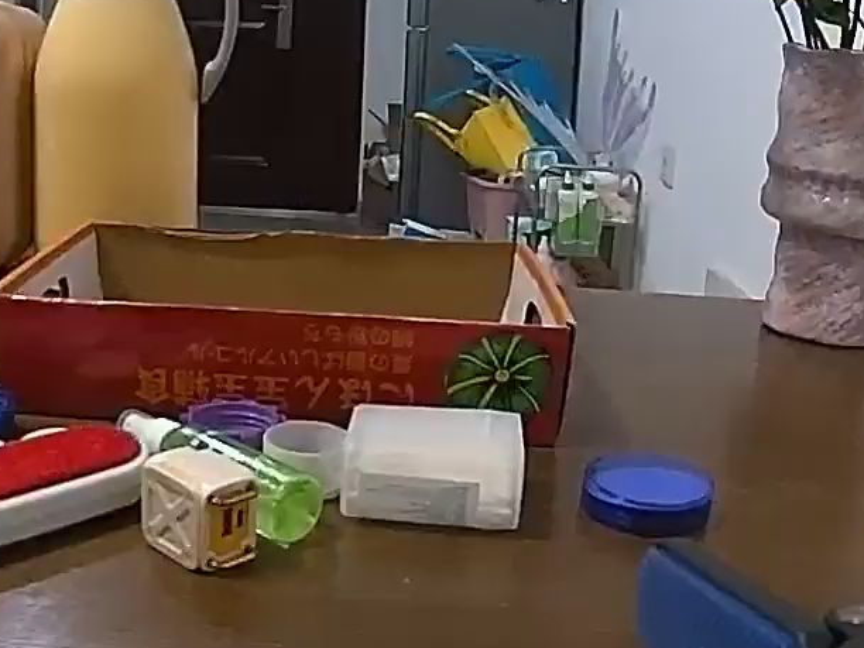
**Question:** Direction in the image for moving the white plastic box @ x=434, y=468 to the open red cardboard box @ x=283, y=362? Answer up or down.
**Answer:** Up

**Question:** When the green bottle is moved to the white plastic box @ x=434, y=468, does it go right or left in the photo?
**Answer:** Right

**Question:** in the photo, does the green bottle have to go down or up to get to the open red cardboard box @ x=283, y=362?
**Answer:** Up

